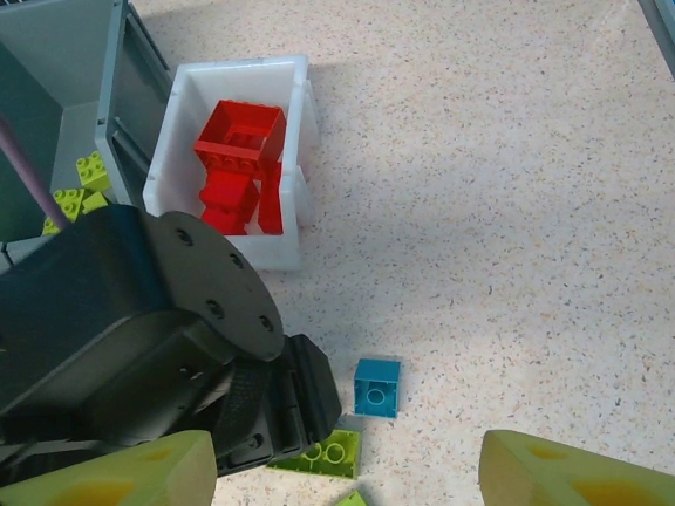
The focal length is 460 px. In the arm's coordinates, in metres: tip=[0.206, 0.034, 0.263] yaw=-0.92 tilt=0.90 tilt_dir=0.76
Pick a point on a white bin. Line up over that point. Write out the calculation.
White bin: pixel (238, 69)
Spot straight below the gripper: (392, 481)
Gap right in the image ≈ -0.115 m
Gap up in the image ≈ 0.333 m
Image right, in the arm's axes = (cos(yaw), sin(yaw)) = (cos(-0.92), sin(-0.92)) = (0.606, -0.796)
Image up, in the arm's axes = (-sin(yaw), cos(yaw)) = (0.796, 0.606)
Move = gap right × image right + gap up × image up = -0.115 × (0.606, -0.796) + 0.333 × (0.796, 0.606) = (0.195, 0.293) m
Goal = tip + move = (0.206, 0.034) + (0.195, 0.293) = (0.401, 0.327) m
Distance to move = √(0.195² + 0.293²) = 0.352 m
Lined up before moving (within 0.02 m)? 0.352 ≥ 0.02, so no
